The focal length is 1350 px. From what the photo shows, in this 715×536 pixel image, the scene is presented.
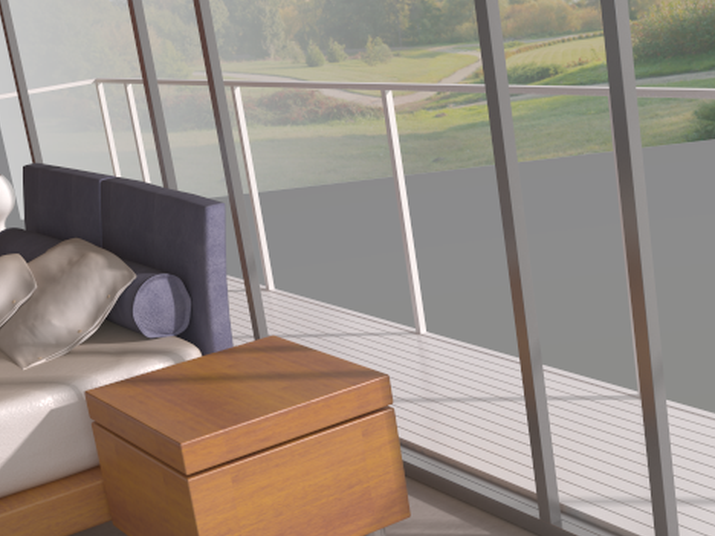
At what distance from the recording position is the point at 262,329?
498 cm

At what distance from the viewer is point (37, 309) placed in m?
4.14

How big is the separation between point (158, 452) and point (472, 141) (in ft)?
69.6

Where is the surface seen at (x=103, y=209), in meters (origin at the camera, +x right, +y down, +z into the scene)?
(-0.84, -0.19, 4.65)

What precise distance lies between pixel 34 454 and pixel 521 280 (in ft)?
4.52

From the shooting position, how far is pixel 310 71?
24270 millimetres

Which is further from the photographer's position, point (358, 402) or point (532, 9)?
point (532, 9)

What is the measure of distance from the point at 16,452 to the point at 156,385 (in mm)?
424

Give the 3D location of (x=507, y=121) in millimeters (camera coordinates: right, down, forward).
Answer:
(370, -360, 3323)

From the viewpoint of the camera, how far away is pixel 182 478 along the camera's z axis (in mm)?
3145

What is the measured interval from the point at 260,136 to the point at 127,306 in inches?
820

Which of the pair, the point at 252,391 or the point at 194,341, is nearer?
the point at 252,391

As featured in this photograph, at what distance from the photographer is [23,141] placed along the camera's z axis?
25.4m

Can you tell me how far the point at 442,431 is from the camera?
4.32m

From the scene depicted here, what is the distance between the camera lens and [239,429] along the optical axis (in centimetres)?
317

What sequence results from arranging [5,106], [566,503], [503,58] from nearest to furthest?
[503,58] → [566,503] → [5,106]

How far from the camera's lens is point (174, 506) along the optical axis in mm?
3240

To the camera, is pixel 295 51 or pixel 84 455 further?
pixel 295 51

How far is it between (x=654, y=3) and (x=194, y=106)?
8327mm

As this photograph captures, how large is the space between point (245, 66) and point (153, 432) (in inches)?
851

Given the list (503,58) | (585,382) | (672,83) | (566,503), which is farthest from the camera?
(672,83)

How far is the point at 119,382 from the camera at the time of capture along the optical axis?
144 inches

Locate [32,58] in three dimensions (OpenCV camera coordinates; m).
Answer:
(-5.74, -3.72, 25.00)
